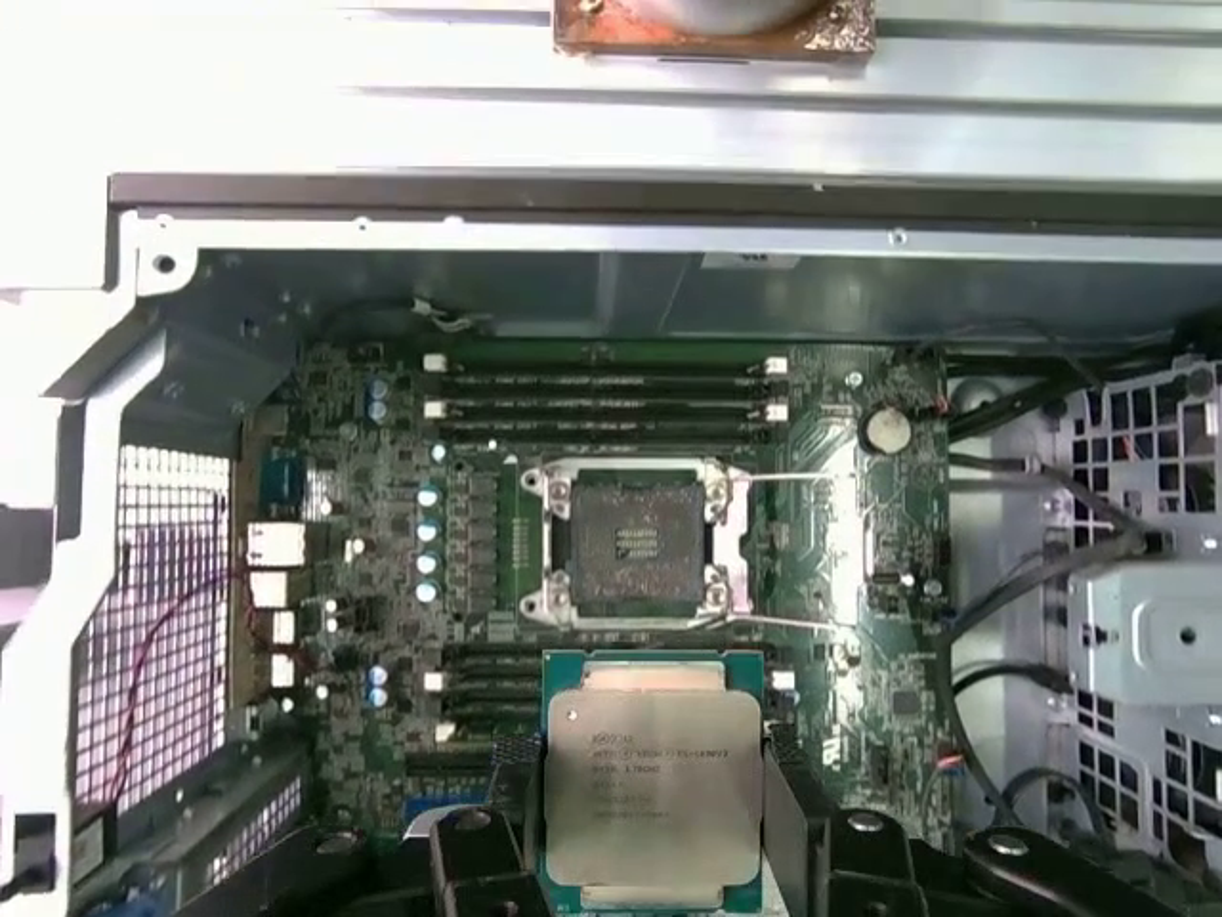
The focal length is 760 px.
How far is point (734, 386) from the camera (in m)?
0.341
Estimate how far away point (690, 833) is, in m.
0.149
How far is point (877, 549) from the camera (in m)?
0.342
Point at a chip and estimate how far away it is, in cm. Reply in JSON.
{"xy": [634, 535], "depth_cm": 33.8}
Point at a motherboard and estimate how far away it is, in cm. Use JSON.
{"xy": [524, 497], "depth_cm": 33.8}
